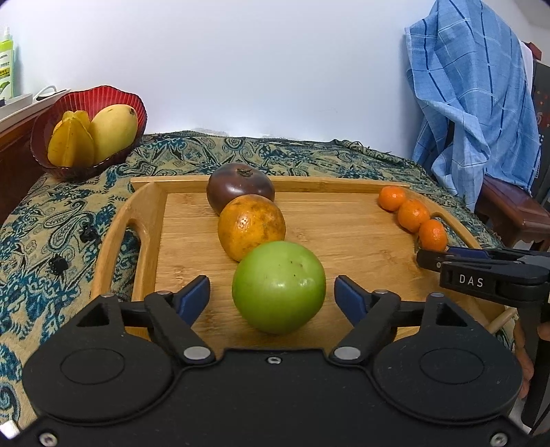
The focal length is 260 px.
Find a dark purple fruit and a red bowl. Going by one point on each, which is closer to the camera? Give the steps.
Dark purple fruit: pixel (240, 187), depth: about 22.6 cm
Red bowl: pixel (100, 100), depth: about 37.5 cm
Comparison: 22.6 < 37.5
Closer to the camera: dark purple fruit
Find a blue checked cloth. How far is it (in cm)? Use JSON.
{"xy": [474, 103], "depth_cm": 46.9}
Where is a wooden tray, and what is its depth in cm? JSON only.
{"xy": [344, 220], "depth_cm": 28.1}
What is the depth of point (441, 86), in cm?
55.0
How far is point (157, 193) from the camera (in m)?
0.252
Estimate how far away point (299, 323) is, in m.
0.143
